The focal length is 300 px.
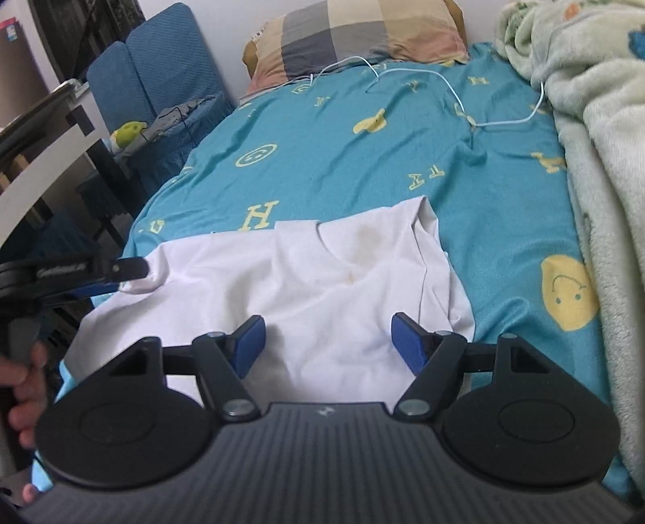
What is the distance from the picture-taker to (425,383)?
0.216 ft

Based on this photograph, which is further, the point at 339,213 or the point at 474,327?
the point at 339,213

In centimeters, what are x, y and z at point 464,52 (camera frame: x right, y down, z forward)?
(39.4, -57.1, 66.1)

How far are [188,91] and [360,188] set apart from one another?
4.072 ft

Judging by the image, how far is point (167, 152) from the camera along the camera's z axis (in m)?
0.953

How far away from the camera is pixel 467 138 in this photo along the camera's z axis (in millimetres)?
367

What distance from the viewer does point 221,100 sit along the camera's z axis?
43.49 inches

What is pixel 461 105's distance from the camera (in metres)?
0.452

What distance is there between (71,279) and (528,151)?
500mm

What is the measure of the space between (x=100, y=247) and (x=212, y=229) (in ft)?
3.827

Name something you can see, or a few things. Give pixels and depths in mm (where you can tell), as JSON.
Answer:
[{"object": "white cable", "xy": [453, 92]}, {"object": "green fleece blanket", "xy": [597, 121]}, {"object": "white shirt", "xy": [306, 290], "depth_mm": 189}]

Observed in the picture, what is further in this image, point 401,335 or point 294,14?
point 294,14

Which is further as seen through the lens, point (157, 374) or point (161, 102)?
point (161, 102)

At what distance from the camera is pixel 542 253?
0.737 feet

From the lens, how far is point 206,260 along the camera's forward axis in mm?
232

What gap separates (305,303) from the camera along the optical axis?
0.597 ft

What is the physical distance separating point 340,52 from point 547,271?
0.860 m

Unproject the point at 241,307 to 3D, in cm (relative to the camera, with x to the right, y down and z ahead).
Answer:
(-5.7, 3.8, 18.9)
